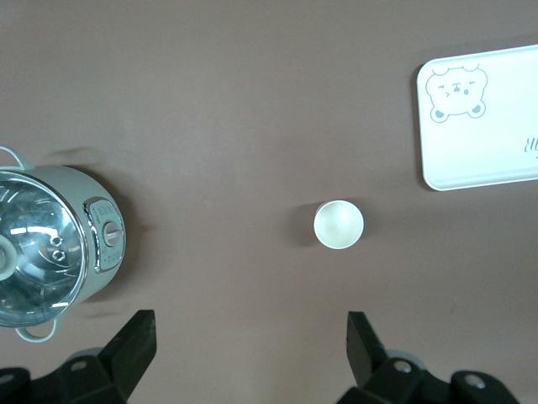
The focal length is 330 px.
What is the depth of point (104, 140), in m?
0.59
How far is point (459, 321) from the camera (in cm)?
60.8
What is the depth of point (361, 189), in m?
0.58
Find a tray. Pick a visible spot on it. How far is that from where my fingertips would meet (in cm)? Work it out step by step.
Where the fingertips would meet: pixel (251, 329), depth ~ 16.4 cm
Tray: pixel (479, 97), depth ~ 55.1 cm
Ahead = object depth - fingertip depth = 55.1 - 16.4 = 38.7 cm
Right of the fingertips ~ 36.5 cm
Down from the fingertips ~ -24.7 cm
Distance = sqrt(ahead**2 + right**2 + down**2) = sqrt(38.7**2 + 36.5**2 + (-24.7)**2) = 58.7 cm
